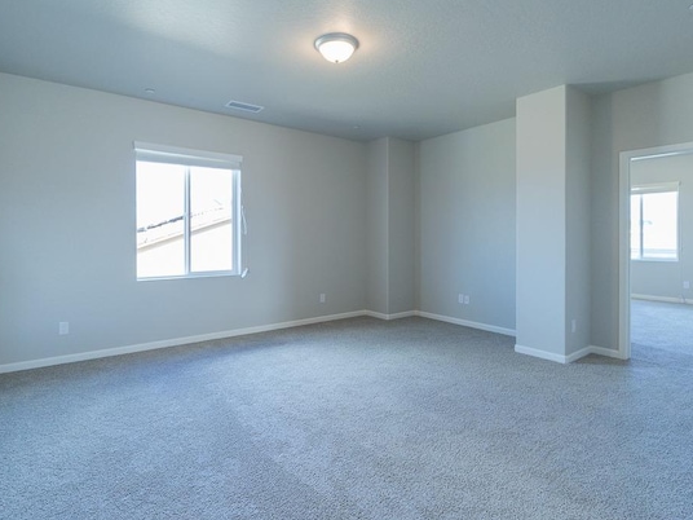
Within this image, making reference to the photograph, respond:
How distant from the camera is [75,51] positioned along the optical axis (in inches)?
123

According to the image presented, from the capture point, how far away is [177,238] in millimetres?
4682

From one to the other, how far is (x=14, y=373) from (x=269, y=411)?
2492mm

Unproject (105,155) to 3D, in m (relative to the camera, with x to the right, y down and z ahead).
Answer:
(-2.40, -1.03, 4.07)

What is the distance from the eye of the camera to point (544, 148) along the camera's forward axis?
13.5ft

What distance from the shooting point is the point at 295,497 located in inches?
76.1

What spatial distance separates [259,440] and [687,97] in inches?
177

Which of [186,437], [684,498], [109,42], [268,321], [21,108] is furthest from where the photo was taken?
[268,321]

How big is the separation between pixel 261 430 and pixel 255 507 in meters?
0.76

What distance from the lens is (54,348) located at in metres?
3.84

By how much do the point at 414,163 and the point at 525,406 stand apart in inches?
165

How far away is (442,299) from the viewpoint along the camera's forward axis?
6036 mm

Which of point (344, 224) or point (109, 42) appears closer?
point (109, 42)

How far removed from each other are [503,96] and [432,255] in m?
2.48

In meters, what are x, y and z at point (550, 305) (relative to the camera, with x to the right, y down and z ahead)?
(1.97, 0.45, 4.12)

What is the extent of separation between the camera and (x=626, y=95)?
4121 mm

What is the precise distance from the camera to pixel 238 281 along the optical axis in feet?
16.7

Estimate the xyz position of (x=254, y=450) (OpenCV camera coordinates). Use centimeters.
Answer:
(-53, 108, 235)

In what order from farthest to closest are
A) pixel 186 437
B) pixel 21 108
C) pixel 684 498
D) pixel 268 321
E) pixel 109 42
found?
pixel 268 321
pixel 21 108
pixel 109 42
pixel 186 437
pixel 684 498

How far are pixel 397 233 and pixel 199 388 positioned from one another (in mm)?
3722

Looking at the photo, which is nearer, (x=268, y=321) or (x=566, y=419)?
(x=566, y=419)

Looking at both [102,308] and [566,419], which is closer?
[566,419]

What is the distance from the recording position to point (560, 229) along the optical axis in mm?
4031
